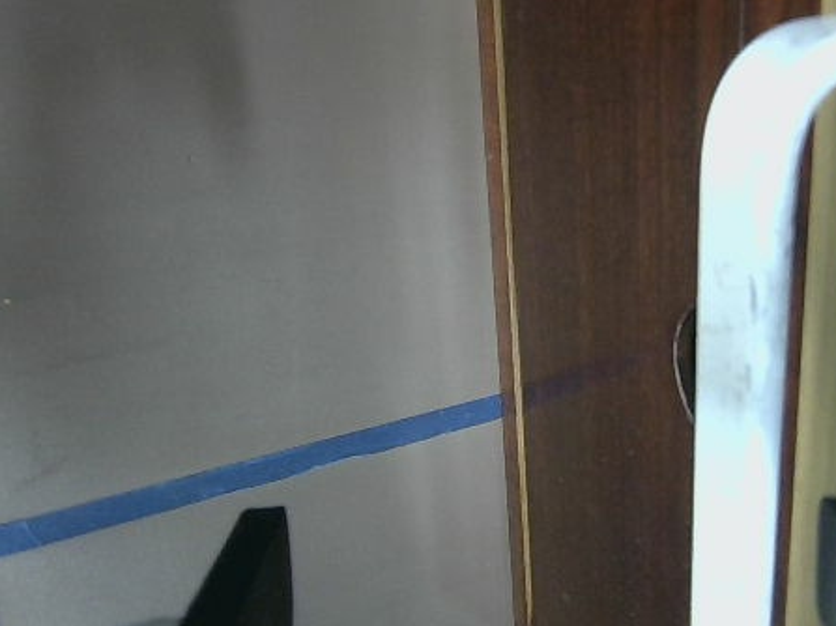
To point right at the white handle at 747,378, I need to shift 2.8 cm right and 3.5 cm up.
